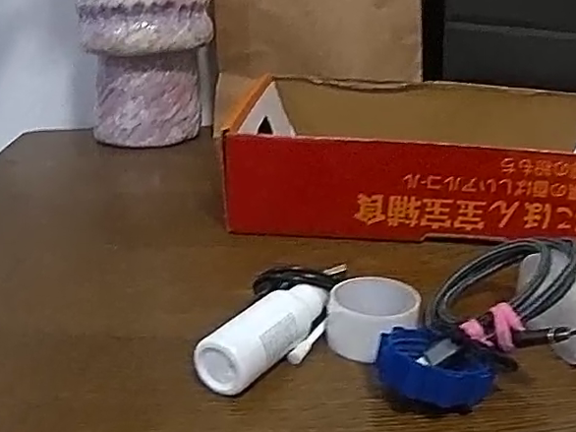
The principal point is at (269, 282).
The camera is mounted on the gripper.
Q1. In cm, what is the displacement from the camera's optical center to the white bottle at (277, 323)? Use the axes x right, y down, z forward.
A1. (0.8, 2.6, 34.2)

